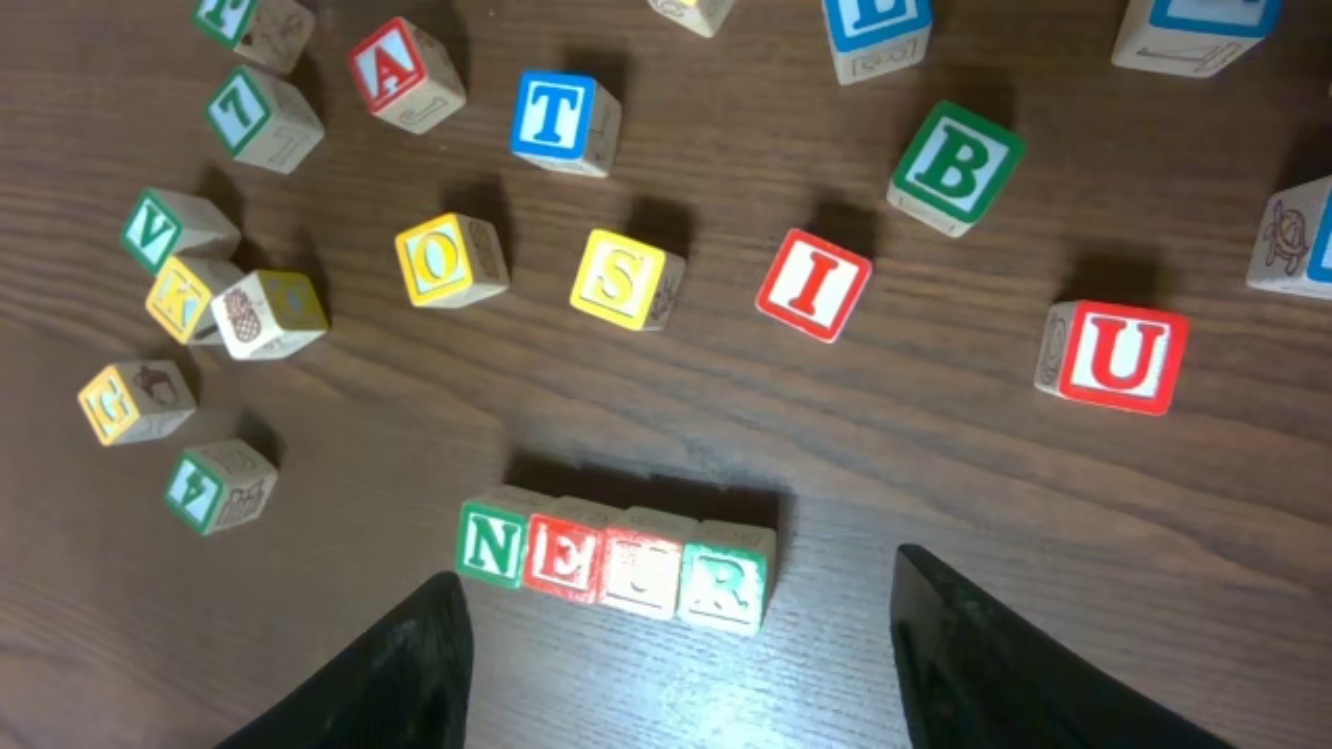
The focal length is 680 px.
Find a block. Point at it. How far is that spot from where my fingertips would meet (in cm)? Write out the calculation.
Where the fingertips would meet: at (658, 619), depth ~ 9.5 cm
Block: at (1112, 346), depth ~ 20.0 cm
Ahead = object depth - fingertip depth = 20.0 - 9.5 = 10.5 cm
Right of the fingertips ~ 13.5 cm
Down from the fingertips ~ -4.2 cm
Distance = sqrt(ahead**2 + right**2 + down**2) = sqrt(10.5**2 + 13.5**2 + (-4.2)**2) = 17.6 cm
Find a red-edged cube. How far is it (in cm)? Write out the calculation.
Pixel: (816, 281)
Opposite edges: (772, 264), (854, 305)
Apparent size = sqrt((854 - 772)**2 + (305 - 264)**2) = 92 px
Real size ~ 3.0 cm
Depth = focal length * real size / apparent size = 680 * 3.0 / 92 = 22.2 cm
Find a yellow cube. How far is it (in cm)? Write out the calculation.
Pixel: (627, 288)
Opposite edges: (581, 268), (676, 299)
Apparent size = sqrt((676 - 581)**2 + (299 - 268)**2) = 100 px
Real size ~ 3.8 cm
Depth = focal length * real size / apparent size = 680 * 3.8 / 100 = 25.8 cm
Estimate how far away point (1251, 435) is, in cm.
21.6
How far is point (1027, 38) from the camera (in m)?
0.228
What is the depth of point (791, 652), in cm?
26.3
